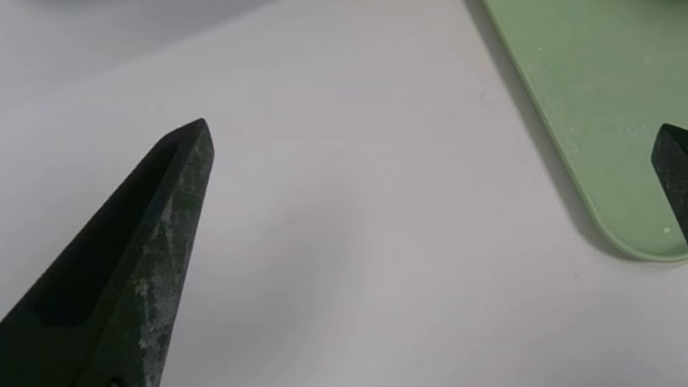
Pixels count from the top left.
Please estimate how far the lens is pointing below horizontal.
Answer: 74°
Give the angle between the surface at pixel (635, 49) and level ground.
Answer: 0°
